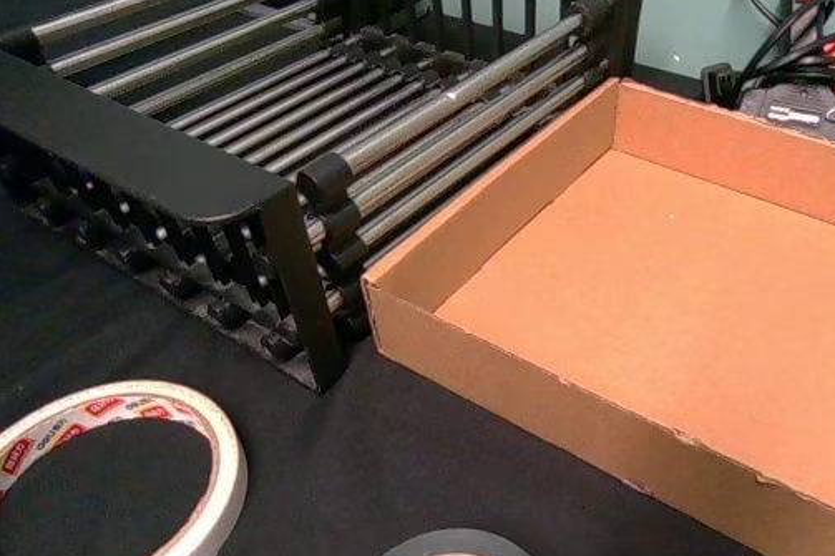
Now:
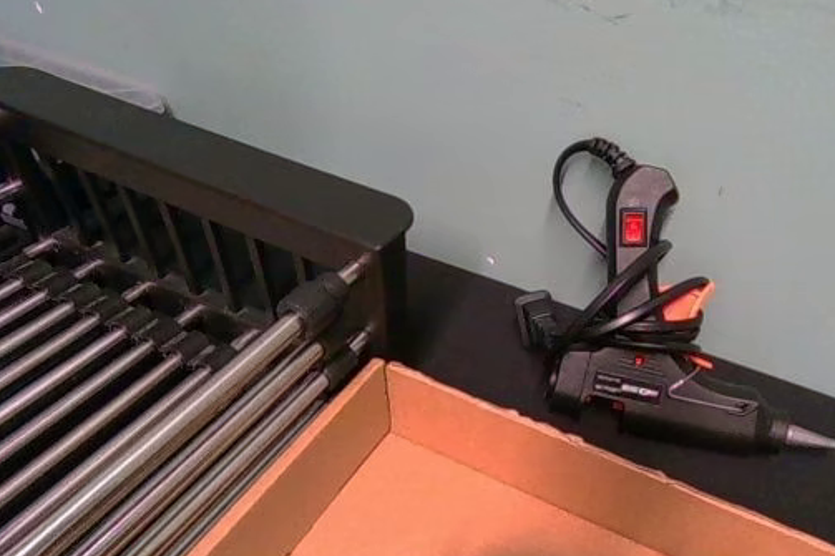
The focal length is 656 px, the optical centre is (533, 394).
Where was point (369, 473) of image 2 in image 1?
[599, 168]
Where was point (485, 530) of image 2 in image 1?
[686, 200]
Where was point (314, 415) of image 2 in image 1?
[573, 103]
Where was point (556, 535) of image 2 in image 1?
[738, 206]
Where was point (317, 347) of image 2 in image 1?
[584, 50]
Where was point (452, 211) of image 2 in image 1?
[651, 13]
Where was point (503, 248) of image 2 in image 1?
[690, 42]
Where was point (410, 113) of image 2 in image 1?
out of view
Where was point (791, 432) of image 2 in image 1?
out of view
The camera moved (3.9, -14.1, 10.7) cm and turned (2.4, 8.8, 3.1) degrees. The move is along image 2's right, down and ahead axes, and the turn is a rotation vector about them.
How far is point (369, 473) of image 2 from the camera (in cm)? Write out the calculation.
In image 1: (599, 168)
Lens distortion: small
Without the rotation = (599, 168) rotated by (-2.4, -8.8, -3.1) degrees = (486, 198)
Disparity in y = 198 - 473 = -275 px
Pixels from centre = 198 - 394 = -196 px
Depth = (focal length * move down - pixels from centre * move ahead) / disparity = (656 * (-14.1) - (-196) * 10.7) / (-275) = (-9249.6 - (-2097.2)) / (-275) = -7152.4 / (-275) = 26.0 cm
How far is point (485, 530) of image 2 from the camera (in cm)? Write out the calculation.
In image 1: (686, 200)
Lens distortion: small
Without the rotation = (686, 200) rotated by (-2.4, -8.8, -3.1) degrees = (572, 228)
Disparity in y = 228 - 530 = -302 px
Pixels from centre = 228 - 394 = -166 px
Depth = (focal length * move down - pixels from centre * move ahead) / disparity = (656 * (-14.1) - (-166) * 10.7) / (-302) = (-9249.6 - (-1776.2)) / (-302) = -7473.4 / (-302) = 24.7 cm
